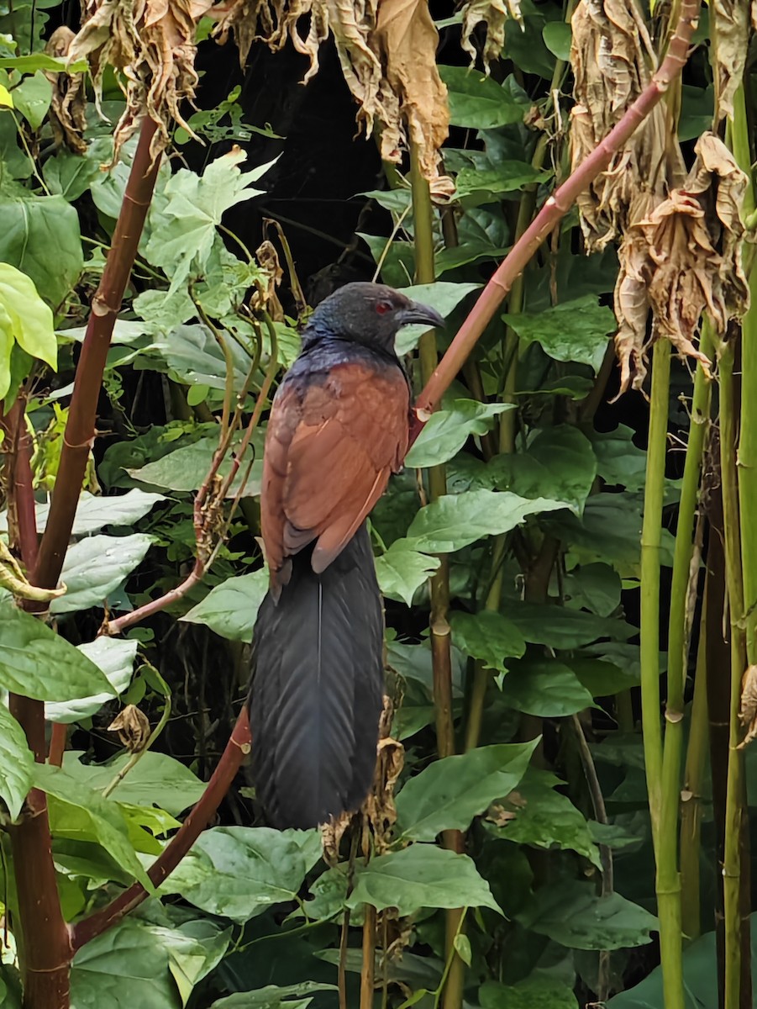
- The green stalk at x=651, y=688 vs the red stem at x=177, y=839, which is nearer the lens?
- the red stem
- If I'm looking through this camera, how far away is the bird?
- 119 cm
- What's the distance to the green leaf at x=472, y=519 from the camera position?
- 135 cm
